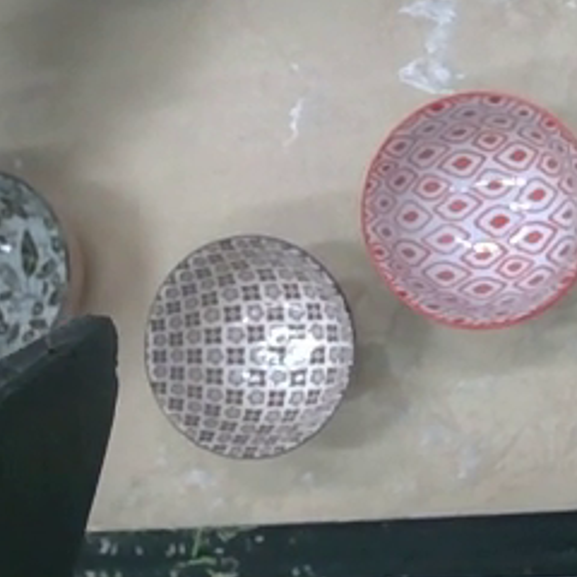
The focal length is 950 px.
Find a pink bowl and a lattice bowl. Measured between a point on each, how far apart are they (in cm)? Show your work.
Pink bowl: at (479, 207), depth ≈ 51.3 cm
Lattice bowl: at (248, 344), depth ≈ 53.2 cm
Offset across the image ≈ 14.9 cm
Depth offset = 53.2 - 51.3 = 1.9 cm
Straight-line distance = √(offset across the image² + depth offset²) = √(14.9² + 1.9²) = 15.0 cm
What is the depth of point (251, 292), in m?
0.52
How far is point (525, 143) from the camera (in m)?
0.49
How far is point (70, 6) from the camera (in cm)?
59.8
